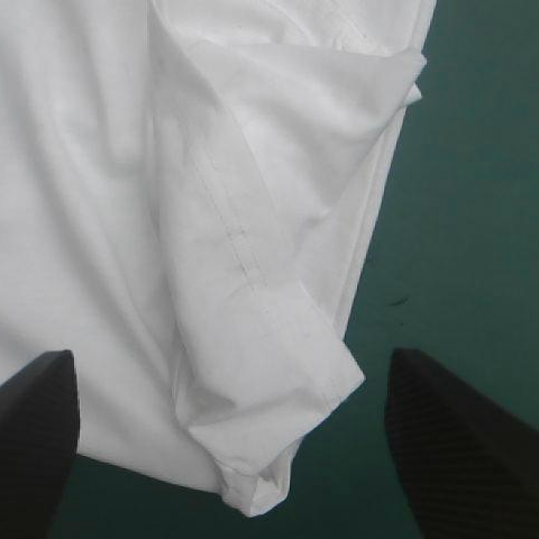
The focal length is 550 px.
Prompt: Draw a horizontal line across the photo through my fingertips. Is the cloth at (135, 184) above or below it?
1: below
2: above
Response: 2: above

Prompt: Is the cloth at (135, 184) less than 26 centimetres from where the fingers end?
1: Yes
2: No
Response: 1: Yes

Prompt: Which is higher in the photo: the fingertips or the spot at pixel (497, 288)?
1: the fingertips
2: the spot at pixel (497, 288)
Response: 2: the spot at pixel (497, 288)

